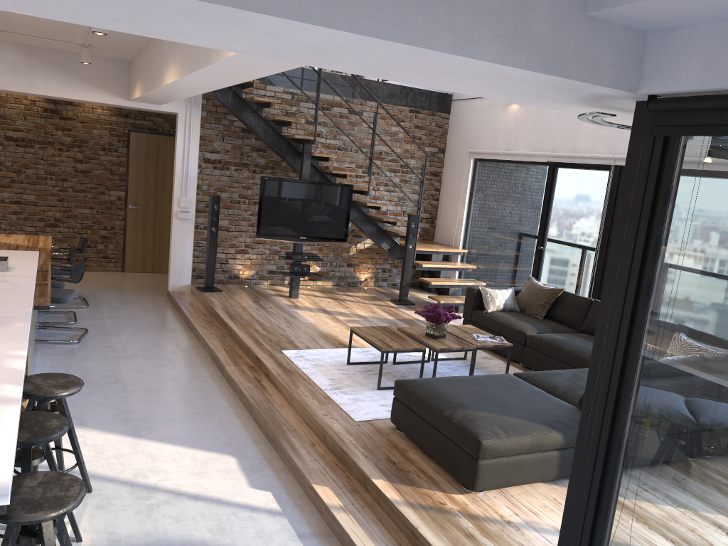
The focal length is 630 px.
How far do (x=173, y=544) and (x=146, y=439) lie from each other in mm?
1232

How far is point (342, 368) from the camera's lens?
18.0 feet

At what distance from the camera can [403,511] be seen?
330 centimetres

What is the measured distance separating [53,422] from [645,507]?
252 centimetres

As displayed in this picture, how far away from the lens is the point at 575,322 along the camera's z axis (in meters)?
6.42

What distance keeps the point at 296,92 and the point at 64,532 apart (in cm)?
590

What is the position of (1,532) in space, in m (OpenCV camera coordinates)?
(-1.78, 1.22, 3.09)

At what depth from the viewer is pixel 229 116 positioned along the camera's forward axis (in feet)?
26.5

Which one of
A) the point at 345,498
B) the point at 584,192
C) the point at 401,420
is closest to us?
the point at 345,498

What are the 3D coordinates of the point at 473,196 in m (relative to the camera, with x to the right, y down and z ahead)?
(1.56, -1.23, 9.02)

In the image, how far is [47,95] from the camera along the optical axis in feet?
23.5

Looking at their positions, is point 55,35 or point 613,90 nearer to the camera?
point 613,90

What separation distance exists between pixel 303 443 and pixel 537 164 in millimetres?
5109

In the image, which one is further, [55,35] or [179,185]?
[179,185]

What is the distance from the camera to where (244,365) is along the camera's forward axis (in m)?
5.63

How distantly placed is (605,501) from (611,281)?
781 mm

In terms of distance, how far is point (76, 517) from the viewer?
3281 millimetres

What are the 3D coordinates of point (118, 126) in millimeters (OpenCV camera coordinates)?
(-3557, -2266, 9128)

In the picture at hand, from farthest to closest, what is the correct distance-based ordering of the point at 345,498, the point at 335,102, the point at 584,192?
1. the point at 335,102
2. the point at 584,192
3. the point at 345,498

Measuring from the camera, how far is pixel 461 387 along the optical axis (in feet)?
13.7

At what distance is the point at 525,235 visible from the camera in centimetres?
802

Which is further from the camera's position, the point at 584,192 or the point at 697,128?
the point at 584,192

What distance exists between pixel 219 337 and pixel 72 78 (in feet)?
11.6
